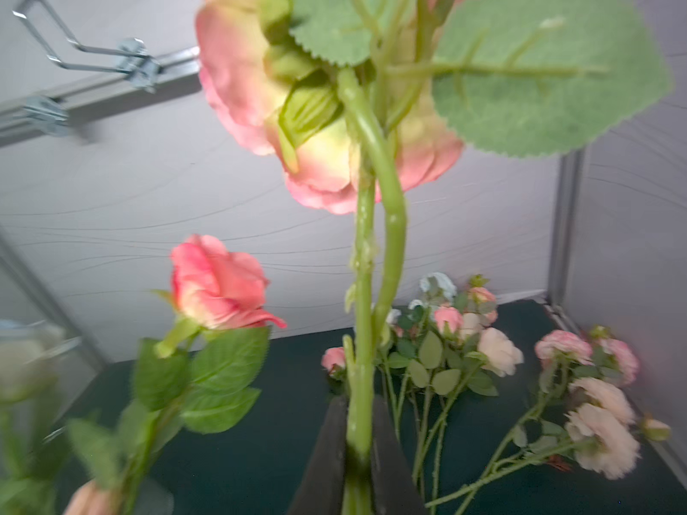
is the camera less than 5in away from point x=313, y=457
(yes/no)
Yes.
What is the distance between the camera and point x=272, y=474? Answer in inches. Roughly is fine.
19in.
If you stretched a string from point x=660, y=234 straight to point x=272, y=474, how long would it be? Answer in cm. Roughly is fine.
67cm.
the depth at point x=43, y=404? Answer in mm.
239mm.
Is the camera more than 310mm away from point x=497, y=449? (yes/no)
Yes.
